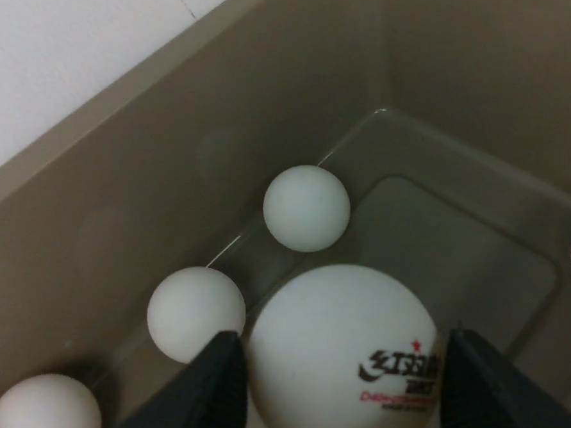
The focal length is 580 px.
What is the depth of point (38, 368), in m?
0.25
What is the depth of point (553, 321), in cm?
25.0
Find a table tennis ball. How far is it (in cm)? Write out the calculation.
Position in the image: (341, 359)
Edges: (248, 357), (441, 357)
Size in pixels = 441 − 248 = 193 px
Actual size ≈ 3.7 cm
Depth = focal length × actual size / size in pixels = 580 × 3.7 / 193 = 11.1 cm
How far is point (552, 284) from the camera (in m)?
0.26
